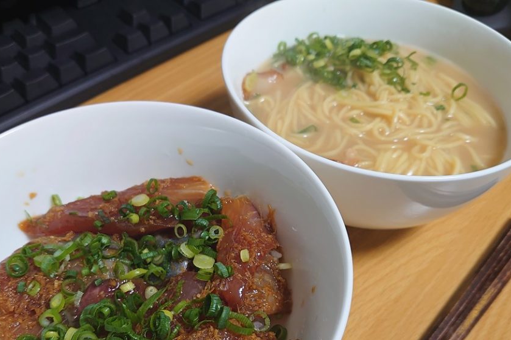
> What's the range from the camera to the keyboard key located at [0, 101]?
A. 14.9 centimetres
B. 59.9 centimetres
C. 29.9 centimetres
C. 29.9 centimetres
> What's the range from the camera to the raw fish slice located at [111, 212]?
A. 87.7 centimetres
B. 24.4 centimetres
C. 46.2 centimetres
B. 24.4 centimetres
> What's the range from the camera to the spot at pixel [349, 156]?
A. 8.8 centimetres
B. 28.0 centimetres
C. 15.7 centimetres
B. 28.0 centimetres
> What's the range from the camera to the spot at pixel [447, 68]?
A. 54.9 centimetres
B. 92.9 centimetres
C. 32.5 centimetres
C. 32.5 centimetres
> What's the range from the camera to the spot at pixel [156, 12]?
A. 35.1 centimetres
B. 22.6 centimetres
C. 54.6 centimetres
A. 35.1 centimetres
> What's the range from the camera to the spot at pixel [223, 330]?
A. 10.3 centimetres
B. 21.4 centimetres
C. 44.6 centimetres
B. 21.4 centimetres
